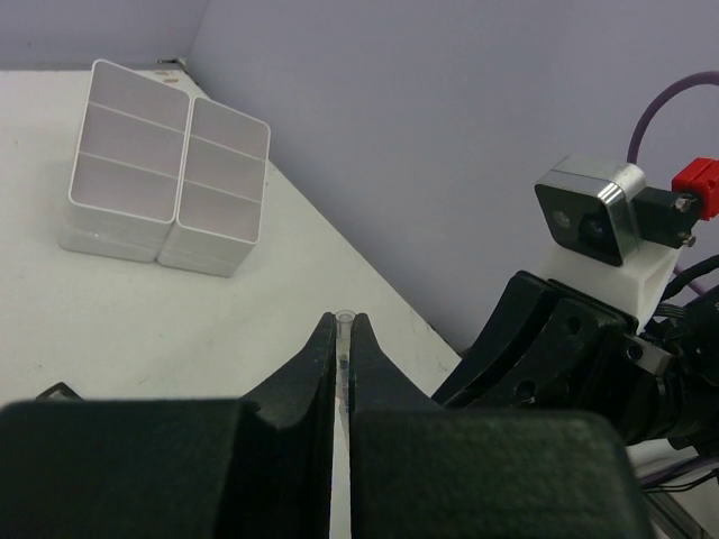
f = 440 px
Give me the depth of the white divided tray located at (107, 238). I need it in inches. 17.3
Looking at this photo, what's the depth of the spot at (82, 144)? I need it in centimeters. 42.2
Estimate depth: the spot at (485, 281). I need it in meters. 0.699
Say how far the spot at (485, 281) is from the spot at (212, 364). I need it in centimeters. 43.4
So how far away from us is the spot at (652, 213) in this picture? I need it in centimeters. 17.2
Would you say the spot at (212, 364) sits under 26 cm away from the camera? no
